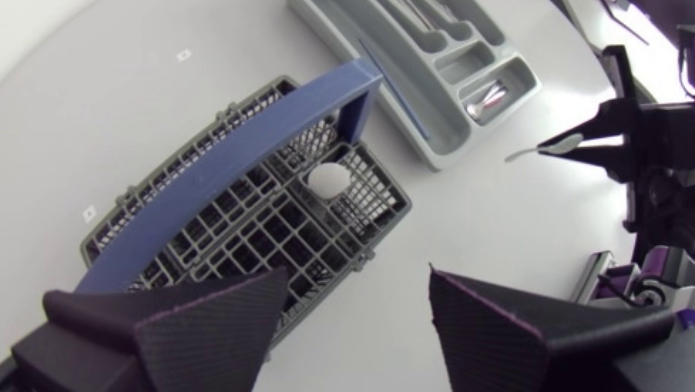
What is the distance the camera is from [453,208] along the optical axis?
378 millimetres

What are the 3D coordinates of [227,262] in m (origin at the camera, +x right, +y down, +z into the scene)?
(-0.081, 0.045, 0.203)

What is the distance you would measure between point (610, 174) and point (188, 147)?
331mm

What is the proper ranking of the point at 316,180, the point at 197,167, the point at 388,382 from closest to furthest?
the point at 197,167, the point at 316,180, the point at 388,382

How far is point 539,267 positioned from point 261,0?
1.837 feet

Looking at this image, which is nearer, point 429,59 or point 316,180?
point 316,180

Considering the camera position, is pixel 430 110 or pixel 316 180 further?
pixel 430 110

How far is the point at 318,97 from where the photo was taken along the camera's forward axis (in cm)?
13.8

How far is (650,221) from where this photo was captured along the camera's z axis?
0.18 metres

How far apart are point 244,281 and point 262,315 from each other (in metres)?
0.02

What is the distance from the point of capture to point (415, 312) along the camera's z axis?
33.4cm

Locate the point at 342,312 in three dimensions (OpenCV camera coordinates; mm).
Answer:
(-6, 121, 320)

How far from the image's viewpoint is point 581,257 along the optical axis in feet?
1.32

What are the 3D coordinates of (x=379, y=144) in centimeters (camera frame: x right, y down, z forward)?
(3.8, -6.2, 38.3)

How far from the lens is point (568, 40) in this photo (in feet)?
1.87

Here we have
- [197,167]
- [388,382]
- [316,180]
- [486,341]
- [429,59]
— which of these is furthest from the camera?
[429,59]

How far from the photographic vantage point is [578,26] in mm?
633

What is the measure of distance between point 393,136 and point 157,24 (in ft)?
1.27

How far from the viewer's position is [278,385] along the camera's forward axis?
0.28 m

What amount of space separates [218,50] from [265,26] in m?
0.08

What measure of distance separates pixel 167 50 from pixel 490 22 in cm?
49.6

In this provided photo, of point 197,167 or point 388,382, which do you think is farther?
point 388,382

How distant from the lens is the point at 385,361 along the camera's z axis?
1.027 ft
